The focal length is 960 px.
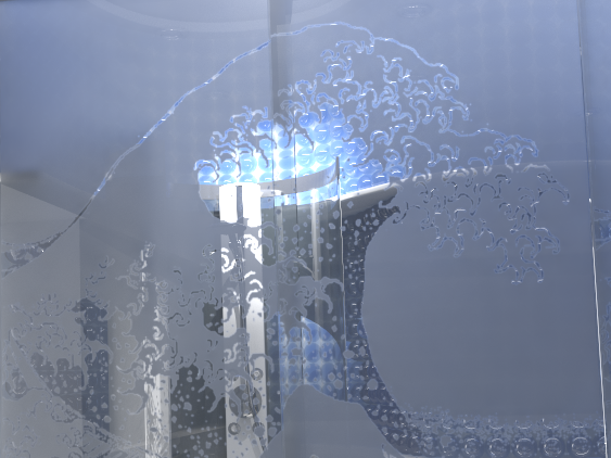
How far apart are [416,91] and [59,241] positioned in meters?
1.38

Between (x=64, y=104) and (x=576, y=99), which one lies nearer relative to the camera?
(x=576, y=99)

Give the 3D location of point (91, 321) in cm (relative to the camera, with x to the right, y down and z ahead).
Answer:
(-76, 33, 342)

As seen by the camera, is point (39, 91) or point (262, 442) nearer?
point (262, 442)

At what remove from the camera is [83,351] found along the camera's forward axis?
340 cm

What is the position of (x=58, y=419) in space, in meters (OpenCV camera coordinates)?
(-0.88, 0.68, 3.38)

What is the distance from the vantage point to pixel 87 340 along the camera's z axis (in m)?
3.41

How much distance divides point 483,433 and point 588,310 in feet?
1.77

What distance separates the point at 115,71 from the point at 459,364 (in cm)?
162

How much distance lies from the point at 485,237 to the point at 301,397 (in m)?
0.83

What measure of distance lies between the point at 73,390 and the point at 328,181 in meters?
1.17

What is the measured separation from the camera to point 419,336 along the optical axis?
3260 millimetres

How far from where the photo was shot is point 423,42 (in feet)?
11.2

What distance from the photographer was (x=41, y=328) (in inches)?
135

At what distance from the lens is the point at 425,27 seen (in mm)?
3405

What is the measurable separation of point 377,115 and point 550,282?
0.82 m

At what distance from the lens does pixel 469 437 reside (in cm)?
320

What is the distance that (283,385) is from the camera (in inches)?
129

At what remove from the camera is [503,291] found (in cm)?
325

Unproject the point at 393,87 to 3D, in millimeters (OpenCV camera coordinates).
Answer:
(306, -492, 3389)
